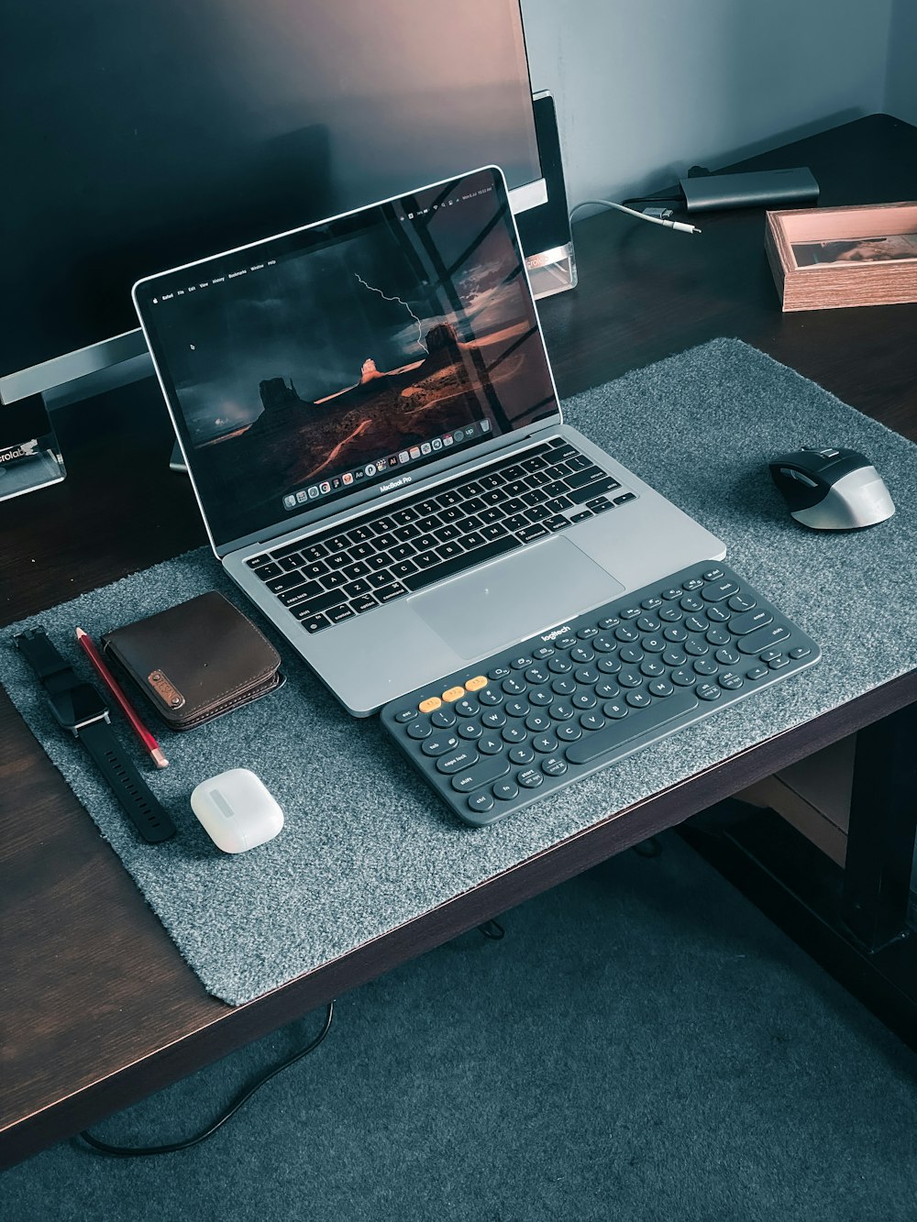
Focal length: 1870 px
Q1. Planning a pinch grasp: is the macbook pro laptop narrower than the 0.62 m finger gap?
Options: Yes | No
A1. Yes

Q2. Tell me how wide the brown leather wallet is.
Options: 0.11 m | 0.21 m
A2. 0.11 m

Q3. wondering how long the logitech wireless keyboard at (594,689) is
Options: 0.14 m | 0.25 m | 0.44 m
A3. 0.25 m

